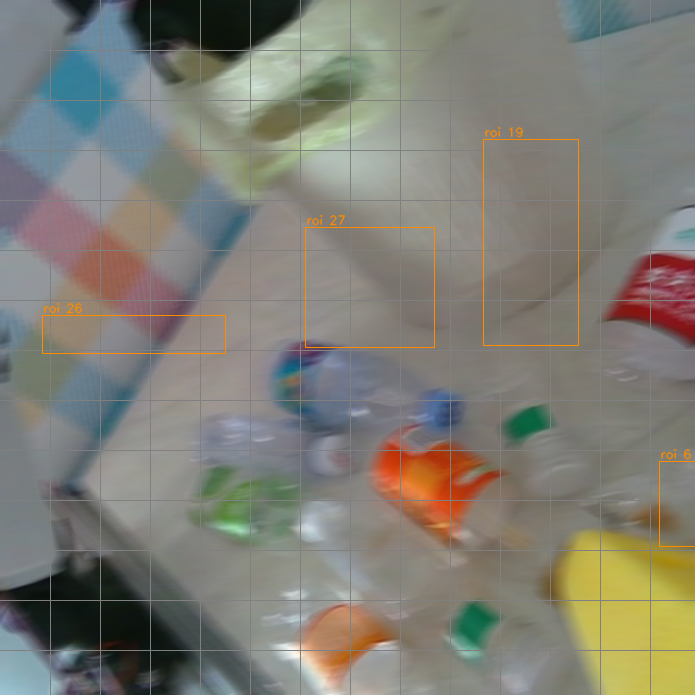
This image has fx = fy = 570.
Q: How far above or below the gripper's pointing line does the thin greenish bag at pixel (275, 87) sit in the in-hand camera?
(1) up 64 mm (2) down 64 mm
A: 1
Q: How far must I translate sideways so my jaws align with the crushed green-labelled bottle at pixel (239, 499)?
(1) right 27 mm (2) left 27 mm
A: 2
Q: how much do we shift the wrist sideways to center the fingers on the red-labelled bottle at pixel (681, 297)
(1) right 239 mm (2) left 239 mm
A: 1
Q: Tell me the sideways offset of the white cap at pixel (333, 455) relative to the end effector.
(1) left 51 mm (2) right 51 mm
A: 2
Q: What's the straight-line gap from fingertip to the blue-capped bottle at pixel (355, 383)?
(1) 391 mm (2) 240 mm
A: 1
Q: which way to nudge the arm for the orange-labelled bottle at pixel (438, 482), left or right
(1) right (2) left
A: 1
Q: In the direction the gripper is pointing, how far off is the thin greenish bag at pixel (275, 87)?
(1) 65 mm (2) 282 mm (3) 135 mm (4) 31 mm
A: 2
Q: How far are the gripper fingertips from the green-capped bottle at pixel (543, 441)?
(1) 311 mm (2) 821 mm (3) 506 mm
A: 1
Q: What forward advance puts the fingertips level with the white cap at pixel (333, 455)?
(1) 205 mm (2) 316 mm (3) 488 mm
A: 2
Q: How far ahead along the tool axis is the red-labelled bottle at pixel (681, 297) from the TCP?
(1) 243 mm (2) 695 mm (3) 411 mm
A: 1
